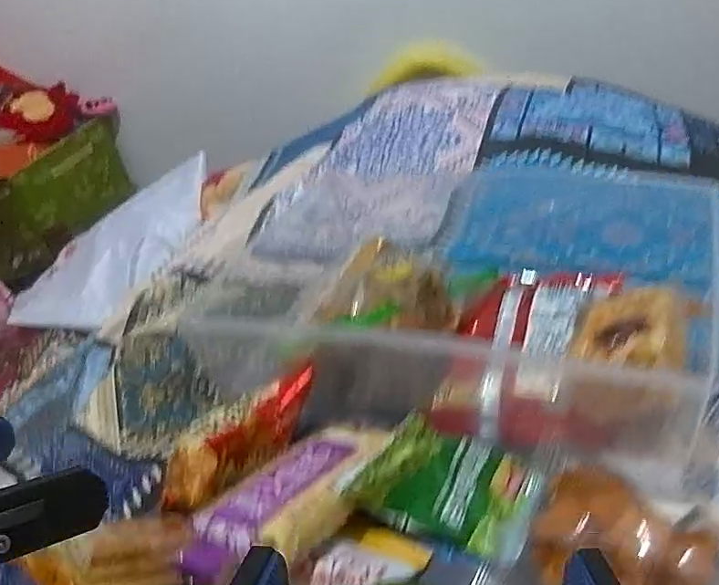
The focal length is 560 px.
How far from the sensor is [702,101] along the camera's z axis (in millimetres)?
1150

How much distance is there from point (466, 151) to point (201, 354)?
324 millimetres

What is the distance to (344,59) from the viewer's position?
1.38 m

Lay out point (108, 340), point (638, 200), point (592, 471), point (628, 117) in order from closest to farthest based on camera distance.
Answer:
point (592, 471)
point (638, 200)
point (108, 340)
point (628, 117)

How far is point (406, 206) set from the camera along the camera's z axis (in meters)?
0.47

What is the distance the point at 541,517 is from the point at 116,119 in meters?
1.82

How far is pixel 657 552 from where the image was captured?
143 millimetres

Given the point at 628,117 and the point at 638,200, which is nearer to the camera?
the point at 638,200

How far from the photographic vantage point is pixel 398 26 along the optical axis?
1298 millimetres

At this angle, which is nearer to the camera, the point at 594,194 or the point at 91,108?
the point at 594,194

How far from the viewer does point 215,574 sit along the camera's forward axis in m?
0.16

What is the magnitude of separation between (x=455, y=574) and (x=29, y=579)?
23.8cm

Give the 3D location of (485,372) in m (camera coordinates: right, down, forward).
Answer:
(0.047, 0.029, 0.204)

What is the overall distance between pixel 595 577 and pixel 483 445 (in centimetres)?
14.0

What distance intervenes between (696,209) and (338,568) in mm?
355

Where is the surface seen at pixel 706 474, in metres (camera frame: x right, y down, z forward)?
(0.148, 0.071, 0.199)

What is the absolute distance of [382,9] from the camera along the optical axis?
128.2cm

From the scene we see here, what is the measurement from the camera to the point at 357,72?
4.581 feet

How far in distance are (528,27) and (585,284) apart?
115.1 cm

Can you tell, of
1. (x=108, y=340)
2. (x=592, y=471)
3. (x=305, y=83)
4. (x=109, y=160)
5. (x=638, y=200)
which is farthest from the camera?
(x=109, y=160)

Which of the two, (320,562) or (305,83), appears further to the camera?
(305,83)

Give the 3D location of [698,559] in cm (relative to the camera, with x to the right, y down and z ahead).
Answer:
(10.6, 7.9, 13.9)

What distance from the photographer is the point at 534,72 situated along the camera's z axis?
1.27m
